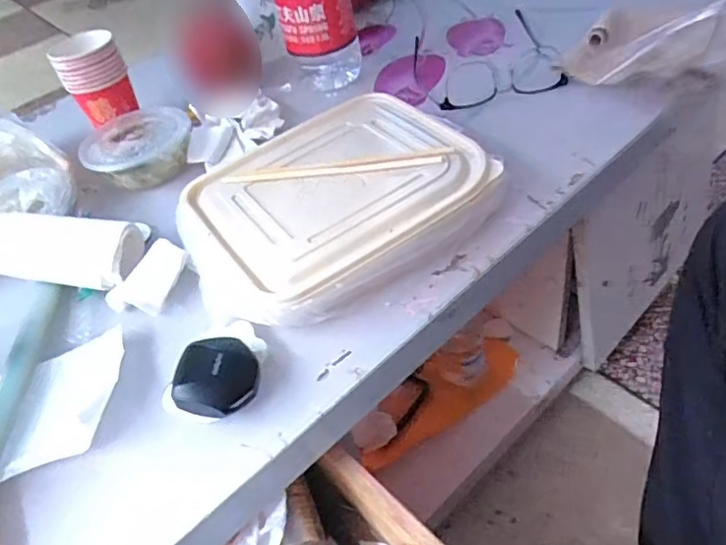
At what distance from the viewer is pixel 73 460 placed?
1.189 ft

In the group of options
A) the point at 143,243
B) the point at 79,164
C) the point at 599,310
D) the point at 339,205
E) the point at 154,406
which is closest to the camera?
the point at 154,406

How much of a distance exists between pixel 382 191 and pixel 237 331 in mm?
154

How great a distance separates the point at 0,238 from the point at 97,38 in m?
0.243

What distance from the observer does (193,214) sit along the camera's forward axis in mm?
476

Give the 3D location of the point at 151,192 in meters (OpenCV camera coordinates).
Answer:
(-0.211, -0.080, 0.573)

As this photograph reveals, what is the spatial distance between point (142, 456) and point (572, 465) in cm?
58.0

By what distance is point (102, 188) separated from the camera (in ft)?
1.895

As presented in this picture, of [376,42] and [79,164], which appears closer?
[79,164]

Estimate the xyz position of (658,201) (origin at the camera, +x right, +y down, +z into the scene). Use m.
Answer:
(0.366, -0.088, 0.713)

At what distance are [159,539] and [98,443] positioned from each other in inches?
3.12

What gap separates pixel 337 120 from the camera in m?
0.536

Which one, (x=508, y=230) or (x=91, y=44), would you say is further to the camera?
(x=91, y=44)

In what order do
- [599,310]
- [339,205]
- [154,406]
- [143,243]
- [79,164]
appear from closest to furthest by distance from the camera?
1. [154,406]
2. [339,205]
3. [143,243]
4. [79,164]
5. [599,310]

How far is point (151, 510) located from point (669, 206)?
68.3cm

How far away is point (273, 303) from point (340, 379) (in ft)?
0.229

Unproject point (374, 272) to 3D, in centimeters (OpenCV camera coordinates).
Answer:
(0.8, 0.0, 41.6)

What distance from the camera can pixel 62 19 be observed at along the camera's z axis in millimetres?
2100

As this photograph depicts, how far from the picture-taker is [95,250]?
1.548 ft

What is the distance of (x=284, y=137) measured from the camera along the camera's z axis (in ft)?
1.750

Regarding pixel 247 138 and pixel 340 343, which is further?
pixel 247 138

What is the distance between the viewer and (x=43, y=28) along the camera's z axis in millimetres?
2097

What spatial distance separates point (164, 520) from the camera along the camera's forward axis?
0.339 m
